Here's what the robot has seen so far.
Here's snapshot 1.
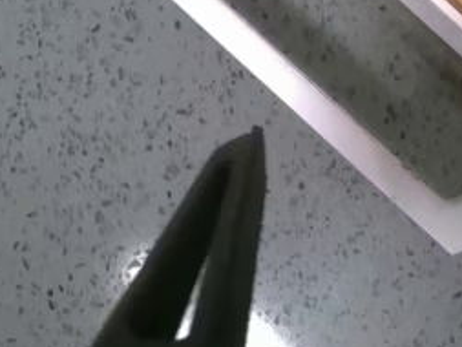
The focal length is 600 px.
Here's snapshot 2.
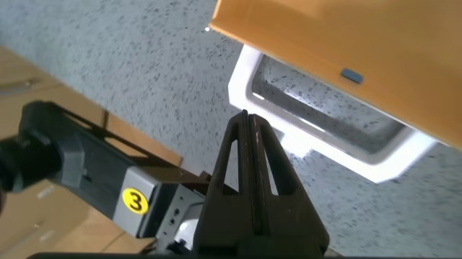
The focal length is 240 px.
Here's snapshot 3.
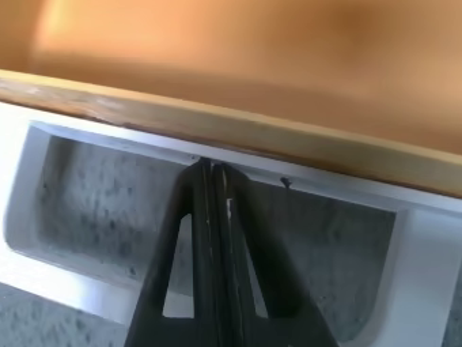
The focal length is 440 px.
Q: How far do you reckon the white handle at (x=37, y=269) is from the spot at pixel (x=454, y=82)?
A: 0.144 meters
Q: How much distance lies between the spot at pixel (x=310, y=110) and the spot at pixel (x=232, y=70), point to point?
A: 0.030 meters
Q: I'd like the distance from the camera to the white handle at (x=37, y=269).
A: 0.138 meters
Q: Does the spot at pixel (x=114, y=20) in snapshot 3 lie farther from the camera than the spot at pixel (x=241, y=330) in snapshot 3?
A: Yes
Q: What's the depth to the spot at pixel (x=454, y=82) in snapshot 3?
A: 0.145 meters
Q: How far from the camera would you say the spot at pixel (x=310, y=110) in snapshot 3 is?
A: 0.148 meters
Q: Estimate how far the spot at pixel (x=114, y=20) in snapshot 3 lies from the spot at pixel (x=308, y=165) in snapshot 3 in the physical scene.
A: 0.095 meters
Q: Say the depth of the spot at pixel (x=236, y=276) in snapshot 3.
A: 0.087 meters
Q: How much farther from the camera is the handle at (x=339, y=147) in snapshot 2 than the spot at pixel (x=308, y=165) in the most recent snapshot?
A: 0.068 meters
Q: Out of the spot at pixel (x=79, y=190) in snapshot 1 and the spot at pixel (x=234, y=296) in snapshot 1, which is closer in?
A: The spot at pixel (x=234, y=296) in snapshot 1
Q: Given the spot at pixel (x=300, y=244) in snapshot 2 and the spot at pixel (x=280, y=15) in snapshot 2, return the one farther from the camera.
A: The spot at pixel (x=280, y=15) in snapshot 2
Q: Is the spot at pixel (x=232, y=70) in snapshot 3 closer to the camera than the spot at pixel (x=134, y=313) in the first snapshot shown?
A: No
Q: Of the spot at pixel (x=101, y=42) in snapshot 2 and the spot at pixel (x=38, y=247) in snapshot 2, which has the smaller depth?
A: The spot at pixel (x=101, y=42) in snapshot 2
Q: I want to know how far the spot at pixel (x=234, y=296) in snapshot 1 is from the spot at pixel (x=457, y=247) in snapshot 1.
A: 0.103 meters
